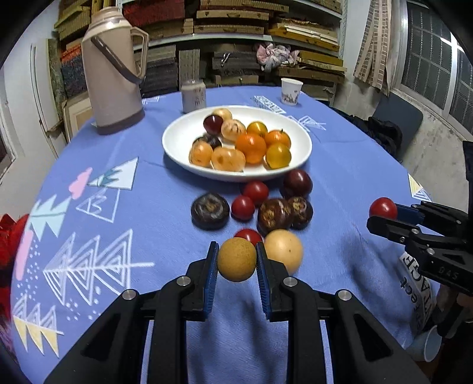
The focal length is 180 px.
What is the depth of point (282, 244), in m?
0.153
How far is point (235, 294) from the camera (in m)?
0.154
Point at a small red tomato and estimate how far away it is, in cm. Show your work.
Location: (242, 206)
Endpoints: (239, 219), (246, 196)
Size in the image = √((246 − 239)² + (219 − 196)²) = 24 px
Physical size ≈ 2.7 cm
Distance = focal length × physical size / size in the image = 180 × 2.7 / 24 = 20.3 cm
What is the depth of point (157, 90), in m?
1.138
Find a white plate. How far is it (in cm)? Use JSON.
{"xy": [179, 136], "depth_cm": 31.4}
